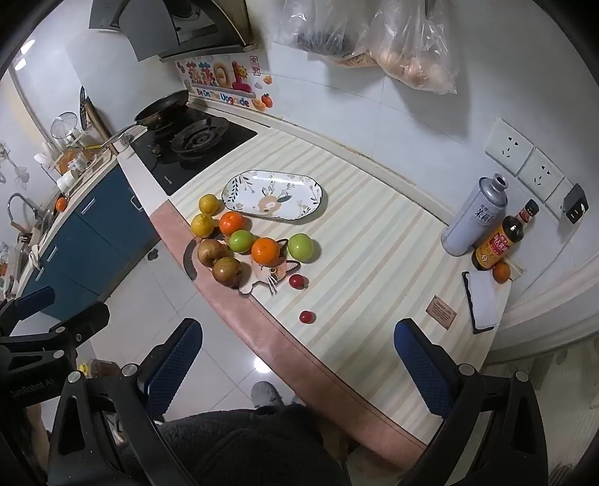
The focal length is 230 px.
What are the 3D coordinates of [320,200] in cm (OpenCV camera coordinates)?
(5.7, -13.4, 57.2)

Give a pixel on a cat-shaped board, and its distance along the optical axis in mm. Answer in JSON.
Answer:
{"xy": [271, 275], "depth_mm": 519}

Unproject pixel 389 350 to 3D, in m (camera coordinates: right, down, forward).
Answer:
(0.187, 0.199, 0.419)

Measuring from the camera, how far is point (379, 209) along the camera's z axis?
1.912 feet

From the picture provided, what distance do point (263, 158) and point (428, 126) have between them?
0.513 metres

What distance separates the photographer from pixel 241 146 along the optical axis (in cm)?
76.0

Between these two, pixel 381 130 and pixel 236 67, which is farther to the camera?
pixel 236 67

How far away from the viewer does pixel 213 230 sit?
592 millimetres

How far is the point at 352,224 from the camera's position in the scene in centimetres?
56.7

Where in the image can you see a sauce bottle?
(500, 241)

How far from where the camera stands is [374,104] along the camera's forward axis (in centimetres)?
46.0

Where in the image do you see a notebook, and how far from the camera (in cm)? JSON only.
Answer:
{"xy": [483, 301], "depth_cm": 42.3}

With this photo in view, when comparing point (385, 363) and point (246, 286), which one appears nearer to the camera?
point (385, 363)

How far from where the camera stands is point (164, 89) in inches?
37.39

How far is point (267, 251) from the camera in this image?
498mm

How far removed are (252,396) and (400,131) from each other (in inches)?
50.33

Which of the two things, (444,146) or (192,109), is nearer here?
(444,146)

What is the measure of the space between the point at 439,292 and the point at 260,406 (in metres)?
0.971

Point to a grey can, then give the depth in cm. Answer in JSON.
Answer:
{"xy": [474, 217], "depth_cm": 37.9}

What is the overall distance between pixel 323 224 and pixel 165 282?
131.8 centimetres

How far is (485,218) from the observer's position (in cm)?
35.5

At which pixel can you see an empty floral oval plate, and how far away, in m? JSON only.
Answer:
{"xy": [272, 194], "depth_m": 0.623}
